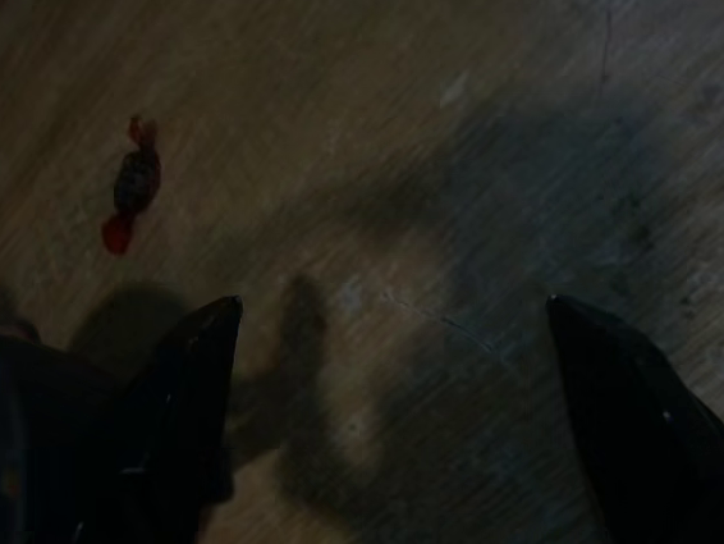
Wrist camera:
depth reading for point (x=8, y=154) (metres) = 0.301
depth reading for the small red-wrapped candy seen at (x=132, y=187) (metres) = 0.213
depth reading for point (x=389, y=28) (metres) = 0.164
